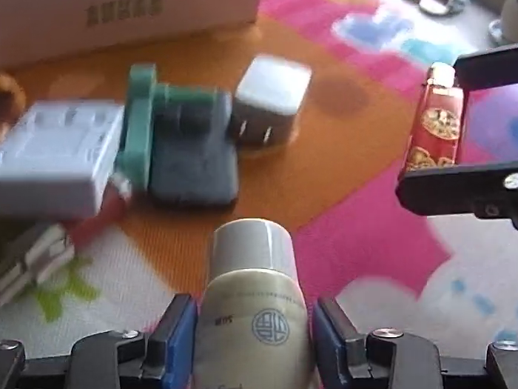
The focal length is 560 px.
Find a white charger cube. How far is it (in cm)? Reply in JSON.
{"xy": [268, 102], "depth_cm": 27.4}
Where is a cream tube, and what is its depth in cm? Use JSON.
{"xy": [253, 338], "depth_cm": 12.4}
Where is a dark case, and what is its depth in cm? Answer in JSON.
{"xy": [193, 162], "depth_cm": 25.6}
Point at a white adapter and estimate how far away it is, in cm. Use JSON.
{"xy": [50, 167], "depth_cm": 19.6}
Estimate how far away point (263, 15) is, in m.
0.39
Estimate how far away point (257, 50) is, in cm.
34.9
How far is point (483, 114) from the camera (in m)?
0.34
